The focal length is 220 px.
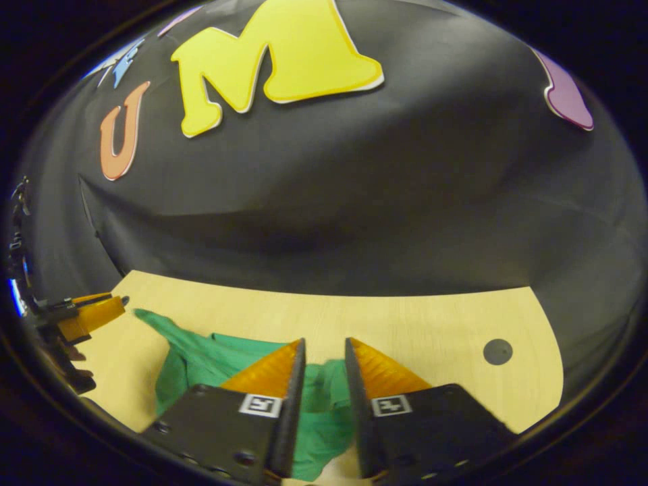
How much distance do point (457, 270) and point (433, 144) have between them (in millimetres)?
226

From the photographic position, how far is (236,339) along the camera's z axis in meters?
0.29

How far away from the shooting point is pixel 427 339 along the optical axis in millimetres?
254

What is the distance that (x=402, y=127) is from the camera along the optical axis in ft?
0.65

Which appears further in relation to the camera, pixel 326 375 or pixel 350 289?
pixel 350 289

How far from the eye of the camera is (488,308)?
270 mm

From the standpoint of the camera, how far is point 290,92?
20.0cm

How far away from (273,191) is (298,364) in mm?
264

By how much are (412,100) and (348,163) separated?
0.12 m

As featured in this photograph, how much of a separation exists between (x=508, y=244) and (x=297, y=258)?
361mm

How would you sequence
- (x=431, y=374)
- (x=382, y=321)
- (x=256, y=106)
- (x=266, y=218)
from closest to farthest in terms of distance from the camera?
(x=431, y=374)
(x=256, y=106)
(x=382, y=321)
(x=266, y=218)

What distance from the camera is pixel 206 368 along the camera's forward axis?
22.8cm

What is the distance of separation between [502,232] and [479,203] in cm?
7.1

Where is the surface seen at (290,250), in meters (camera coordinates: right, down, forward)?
(-0.058, 0.014, 0.372)

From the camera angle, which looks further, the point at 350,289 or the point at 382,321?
the point at 350,289

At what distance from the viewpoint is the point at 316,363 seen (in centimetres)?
25.1

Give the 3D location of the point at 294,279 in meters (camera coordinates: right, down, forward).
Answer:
(-0.058, 0.081, 0.421)

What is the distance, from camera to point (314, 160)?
0.833 ft

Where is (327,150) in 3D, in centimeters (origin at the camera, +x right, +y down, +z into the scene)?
(0.4, -12.8, 24.1)

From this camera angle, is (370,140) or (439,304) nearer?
(370,140)

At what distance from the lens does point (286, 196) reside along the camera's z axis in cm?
30.1

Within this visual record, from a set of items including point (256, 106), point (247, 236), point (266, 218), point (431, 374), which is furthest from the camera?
point (247, 236)

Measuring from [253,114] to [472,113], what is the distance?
0.27m
